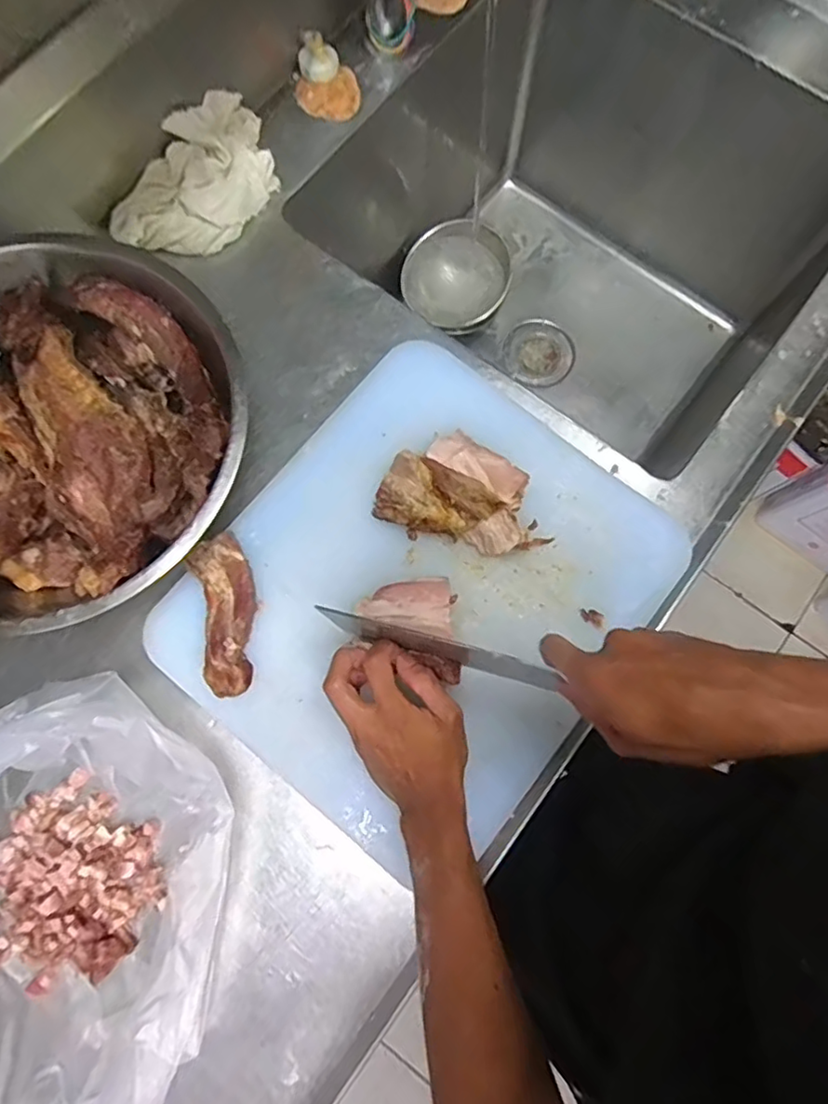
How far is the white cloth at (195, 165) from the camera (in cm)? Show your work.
Opposite edges: (237, 92), (150, 251)
True span ≈ 18.7 cm
Span in the image = √((237 − 150)² + (251 − 92)²) = 181 px
Focal length ≈ 610 px
Depth = focal length × true span ÷ span in the image = 610 × 18.7 ÷ 181 = 63.0 cm
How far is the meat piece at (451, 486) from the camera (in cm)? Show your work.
Opposite edges: (395, 456), (552, 542)
True span ≈ 16.0 cm
Span in the image = √((552 − 395)² + (542 − 456)²) = 179 px
Depth = focal length × true span ÷ span in the image = 610 × 16.0 ÷ 179 = 54.5 cm
